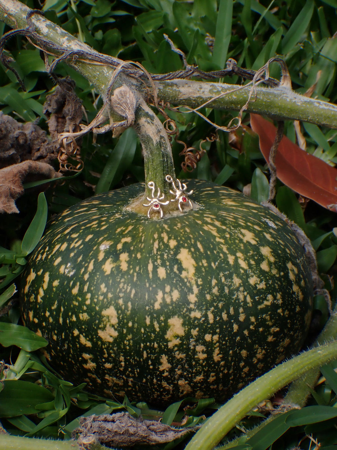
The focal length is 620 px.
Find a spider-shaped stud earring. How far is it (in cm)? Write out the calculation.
Pixel: (179, 193)
Opposite edges: (169, 175), (189, 209)
Apparent span = √((189 - 169)² + (209 - 175)²) = 39 px
Actual span ≈ 2.3 cm
Distance from the camera = focal length × actual span / apparent span = 620 × 2.3 / 39 = 36.6 cm
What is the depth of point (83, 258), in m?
0.343
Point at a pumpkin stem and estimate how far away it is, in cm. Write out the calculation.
Pixel: (150, 152)
Opposite edges: (125, 84), (166, 213)
Apparent span = √((166 - 125)² + (213 - 84)²) = 135 px
Actual span ≈ 8.0 cm
Distance from the camera = focal length × actual span / apparent span = 620 × 8.0 / 135 = 36.7 cm
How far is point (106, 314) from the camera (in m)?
0.328
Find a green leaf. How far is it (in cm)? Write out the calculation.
Pixel: (118, 160)
Opposite edges: (99, 193), (134, 131)
Apparent span = √((134 - 99)² + (193 - 131)²) = 71 px
Actual span ≈ 5.2 cm
Distance from the camera = focal length × actual span / apparent span = 620 × 5.2 / 71 = 45.4 cm
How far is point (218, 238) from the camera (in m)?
0.344
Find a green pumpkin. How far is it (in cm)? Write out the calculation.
Pixel: (169, 295)
Opposite edges: (23, 299), (310, 290)
Apparent span = √((310 - 23)² + (299 - 290)²) = 287 px
Actual span ≈ 15.6 cm
Distance from the camera = focal length × actual span / apparent span = 620 × 15.6 / 287 = 33.7 cm
